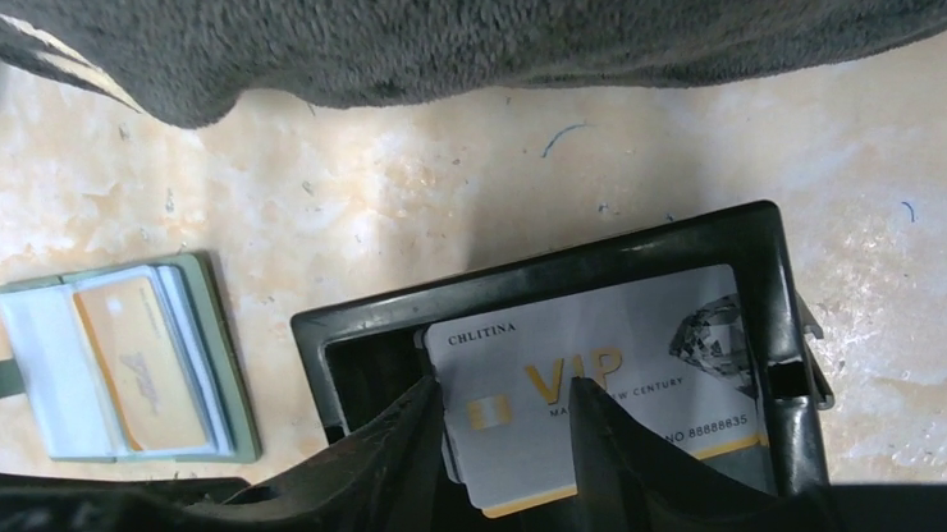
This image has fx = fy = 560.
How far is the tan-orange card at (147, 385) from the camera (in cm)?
27.2
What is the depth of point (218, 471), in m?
0.28
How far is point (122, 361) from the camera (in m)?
0.27
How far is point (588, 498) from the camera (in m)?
0.11
